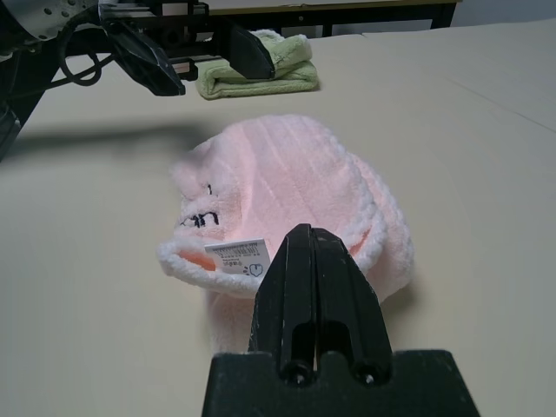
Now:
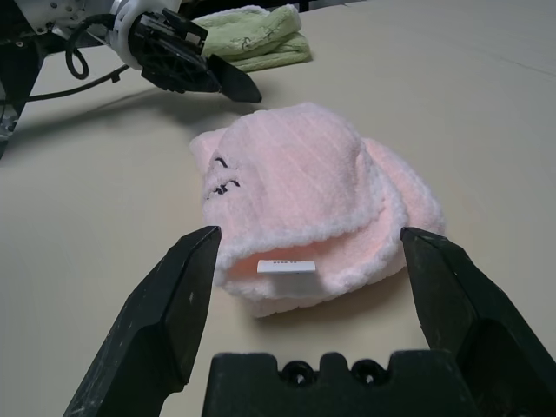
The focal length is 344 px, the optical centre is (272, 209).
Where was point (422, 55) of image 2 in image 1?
[429, 93]
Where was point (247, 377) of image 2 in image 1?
on the gripper
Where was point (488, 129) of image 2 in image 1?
[484, 179]
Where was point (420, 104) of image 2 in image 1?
[419, 146]
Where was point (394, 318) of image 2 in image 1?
hidden
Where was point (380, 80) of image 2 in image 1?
[383, 117]
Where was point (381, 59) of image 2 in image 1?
[388, 94]
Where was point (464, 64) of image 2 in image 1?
[469, 107]
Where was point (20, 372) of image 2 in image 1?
out of view
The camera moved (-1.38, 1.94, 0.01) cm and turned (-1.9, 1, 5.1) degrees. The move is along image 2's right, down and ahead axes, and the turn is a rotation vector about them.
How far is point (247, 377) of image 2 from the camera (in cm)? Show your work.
Same point in image 1: it moves with the camera, so can't triangulate
Estimated depth ≈ 6.0 cm
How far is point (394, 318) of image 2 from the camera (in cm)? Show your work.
Same point in image 1: hidden, so can't triangulate
Estimated depth ≈ 17.3 cm
